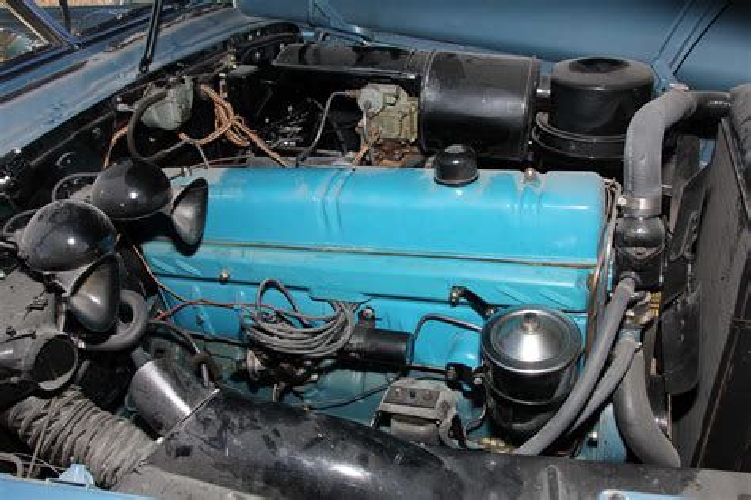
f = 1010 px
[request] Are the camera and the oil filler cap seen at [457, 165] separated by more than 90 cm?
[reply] yes
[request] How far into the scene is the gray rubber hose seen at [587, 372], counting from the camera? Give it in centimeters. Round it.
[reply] 136
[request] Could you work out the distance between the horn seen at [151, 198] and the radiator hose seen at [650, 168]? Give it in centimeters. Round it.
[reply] 71
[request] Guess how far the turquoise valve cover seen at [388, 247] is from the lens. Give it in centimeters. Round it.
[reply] 153
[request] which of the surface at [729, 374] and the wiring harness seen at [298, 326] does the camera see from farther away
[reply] wiring harness seen at [298, 326]
